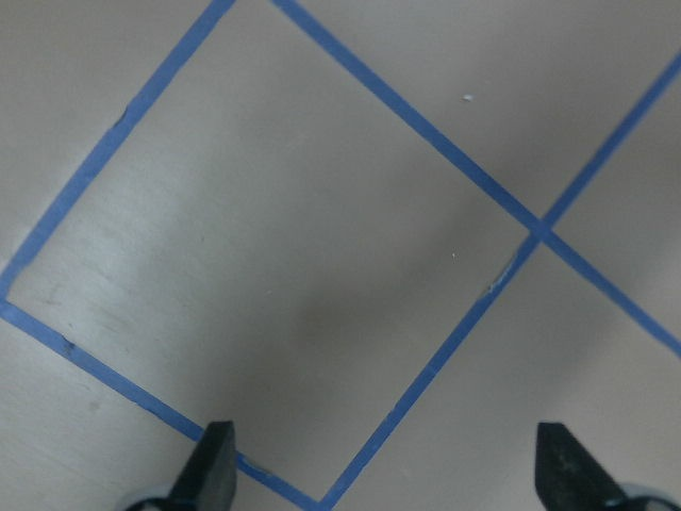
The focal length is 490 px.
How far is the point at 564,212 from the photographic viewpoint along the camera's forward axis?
0.347 meters

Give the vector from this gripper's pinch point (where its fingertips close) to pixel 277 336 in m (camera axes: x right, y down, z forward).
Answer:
(-0.057, -0.003, 0.170)

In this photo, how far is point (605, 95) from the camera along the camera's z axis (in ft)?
1.121

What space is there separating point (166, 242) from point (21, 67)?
0.440 feet

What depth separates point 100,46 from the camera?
30.0 cm

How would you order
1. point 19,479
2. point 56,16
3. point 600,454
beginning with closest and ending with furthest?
point 56,16 < point 19,479 < point 600,454

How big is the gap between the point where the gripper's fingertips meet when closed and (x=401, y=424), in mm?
199

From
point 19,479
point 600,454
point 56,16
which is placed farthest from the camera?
point 600,454

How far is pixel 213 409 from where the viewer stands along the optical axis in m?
0.330

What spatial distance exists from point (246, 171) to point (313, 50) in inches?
3.51

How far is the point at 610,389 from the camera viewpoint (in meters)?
0.365

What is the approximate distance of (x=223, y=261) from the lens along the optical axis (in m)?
0.322

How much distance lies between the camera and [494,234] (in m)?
0.343

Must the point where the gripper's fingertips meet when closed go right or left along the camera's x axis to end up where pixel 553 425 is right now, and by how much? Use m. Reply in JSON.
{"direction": "right", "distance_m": 0.048}

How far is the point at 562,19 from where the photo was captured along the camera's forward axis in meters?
0.333

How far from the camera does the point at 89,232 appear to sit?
31.0cm

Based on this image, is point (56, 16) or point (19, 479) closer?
point (56, 16)

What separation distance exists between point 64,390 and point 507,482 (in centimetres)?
31.4

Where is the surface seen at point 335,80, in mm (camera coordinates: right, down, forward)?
(-6, -113, 320)

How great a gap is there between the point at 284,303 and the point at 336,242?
5.4 centimetres

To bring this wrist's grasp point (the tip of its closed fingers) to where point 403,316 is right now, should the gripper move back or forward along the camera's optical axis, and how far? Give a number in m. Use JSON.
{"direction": "forward", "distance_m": 0.179}

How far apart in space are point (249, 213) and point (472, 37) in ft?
0.620

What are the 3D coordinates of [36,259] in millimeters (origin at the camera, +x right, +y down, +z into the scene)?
(-193, 3, 307)

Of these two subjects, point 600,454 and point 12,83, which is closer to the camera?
point 12,83

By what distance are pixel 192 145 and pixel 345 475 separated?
0.810 ft

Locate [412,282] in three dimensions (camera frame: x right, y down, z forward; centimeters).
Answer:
(4.6, 1.9, 33.8)

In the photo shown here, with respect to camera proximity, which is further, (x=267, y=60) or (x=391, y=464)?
(x=391, y=464)
